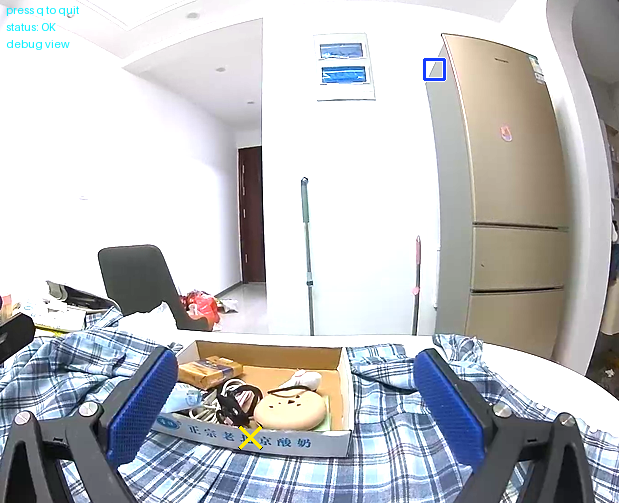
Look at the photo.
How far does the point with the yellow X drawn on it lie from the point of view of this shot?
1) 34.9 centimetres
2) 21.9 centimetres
2) 21.9 centimetres
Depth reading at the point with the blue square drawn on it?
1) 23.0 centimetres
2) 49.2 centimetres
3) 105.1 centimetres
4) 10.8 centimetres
3) 105.1 centimetres
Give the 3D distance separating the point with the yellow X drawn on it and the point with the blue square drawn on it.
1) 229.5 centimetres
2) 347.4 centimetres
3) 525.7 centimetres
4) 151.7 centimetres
4) 151.7 centimetres
